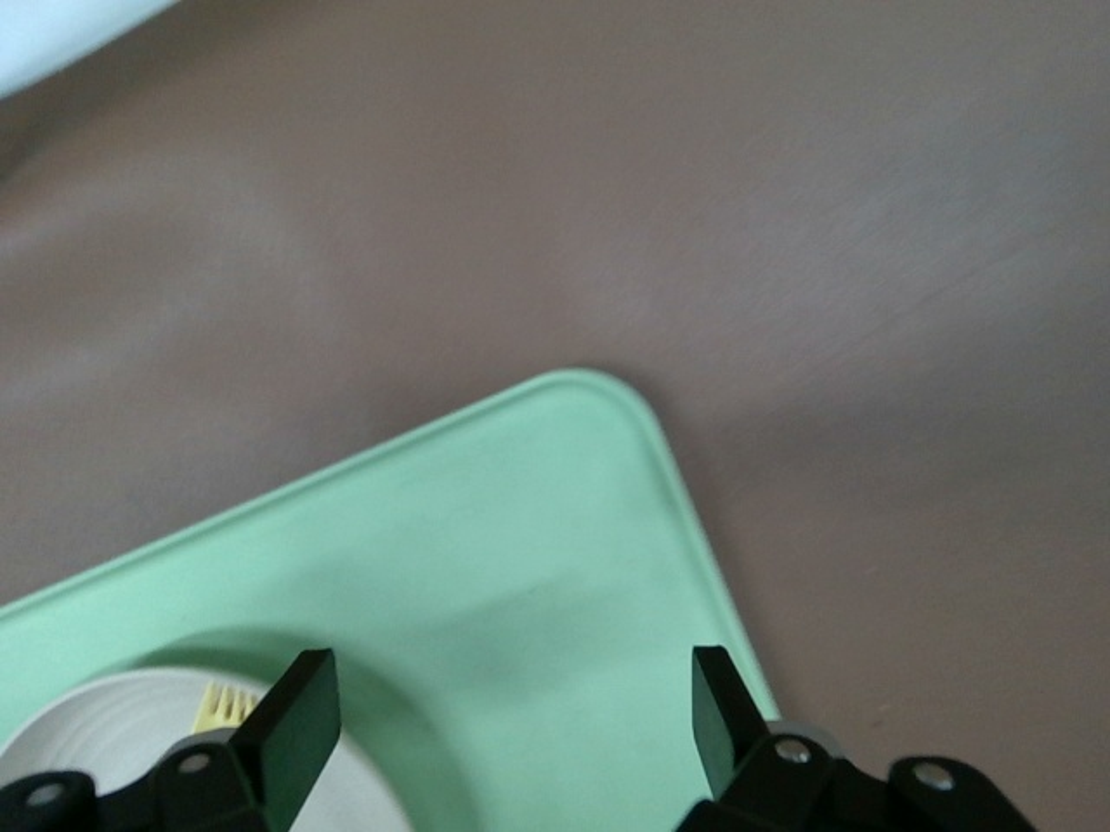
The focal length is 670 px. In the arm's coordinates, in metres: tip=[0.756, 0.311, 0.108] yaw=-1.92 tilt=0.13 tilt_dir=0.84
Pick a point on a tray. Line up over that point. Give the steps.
Tray: pixel (503, 571)
Going straight down, the gripper lands at: (561, 552)
Gap right in the image ≈ -0.023 m
Gap up in the image ≈ -0.009 m
Image right, in the arm's axes = (cos(yaw), sin(yaw)) = (cos(-1.92), sin(-1.92)) = (-0.342, -0.940)
Image up, in the arm's axes = (-sin(yaw), cos(yaw)) = (0.940, -0.342)
Move = gap right × image right + gap up × image up = -0.023 × (-0.342, -0.940) + (-0.009) × (0.940, -0.342) = (-0.001, 0.025) m
Goal = tip + move = (0.756, 0.311) + (-0.001, 0.025) = (0.755, 0.336) m
Distance to move = √((-0.001)² + 0.025²) = 0.025 m
Lined up before the move (within 0.02 m)? 0.025 ≥ 0.02, so no
